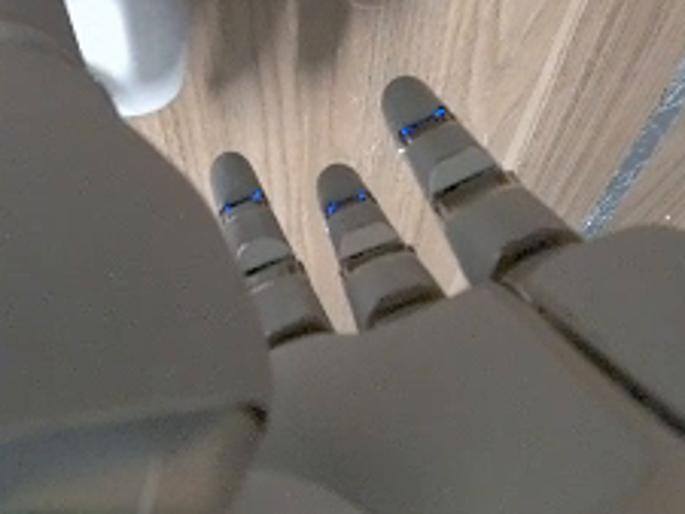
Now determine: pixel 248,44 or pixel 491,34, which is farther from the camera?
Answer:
pixel 491,34
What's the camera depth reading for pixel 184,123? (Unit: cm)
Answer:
22.3cm
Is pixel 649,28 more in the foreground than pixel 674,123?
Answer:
yes
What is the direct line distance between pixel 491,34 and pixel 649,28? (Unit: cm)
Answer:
7.2cm
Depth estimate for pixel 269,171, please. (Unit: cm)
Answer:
26.5cm
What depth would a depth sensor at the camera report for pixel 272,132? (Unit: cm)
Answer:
24.6cm
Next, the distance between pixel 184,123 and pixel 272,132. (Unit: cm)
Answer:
3.6cm
